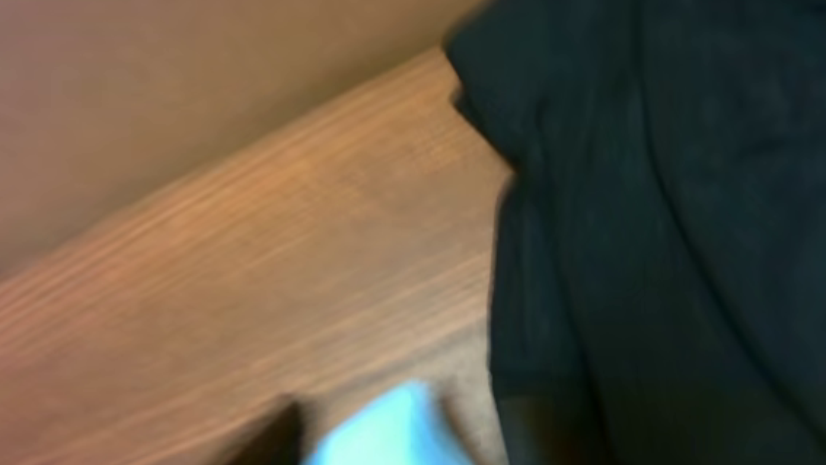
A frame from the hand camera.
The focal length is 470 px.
**Question:** Which way, and how far, should the hand shift sideways to be centered on the black garment at (x=670, y=102)?
A) left by 131 mm
B) right by 131 mm
**Answer:** B

**Question:** Along the approach axis only, how far from the fingertips to the black garment at (x=670, y=102)?
A) 698 mm
B) 172 mm
C) 347 mm
D) 1407 mm
**Answer:** B

**Question:** Do the fingers need to come up or go down in the wrist cam's view to aim at the black garment at (x=670, y=102)?
A) down
B) up
**Answer:** B

